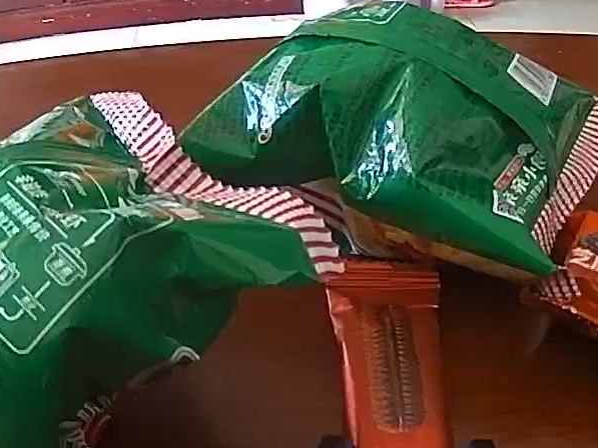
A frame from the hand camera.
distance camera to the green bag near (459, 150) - 19.6 centimeters.
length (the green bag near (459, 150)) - 10.2 centimeters.
